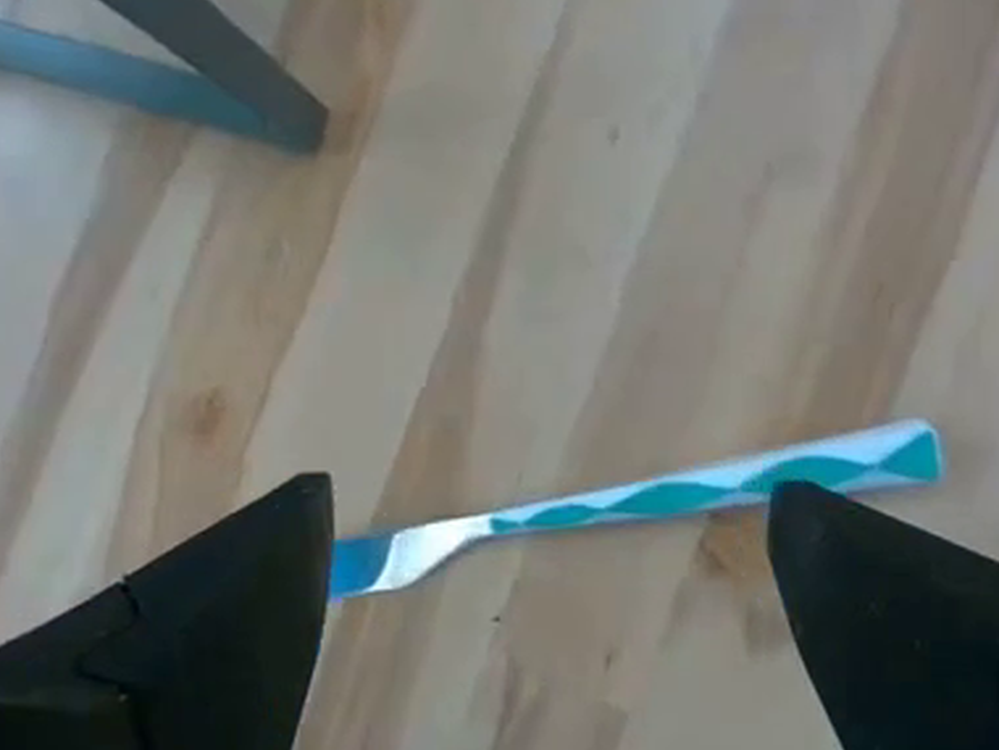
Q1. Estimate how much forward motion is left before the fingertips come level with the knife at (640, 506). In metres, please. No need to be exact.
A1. 0.11 m

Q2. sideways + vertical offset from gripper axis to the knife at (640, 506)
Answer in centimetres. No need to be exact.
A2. right by 4 cm / down by 6 cm

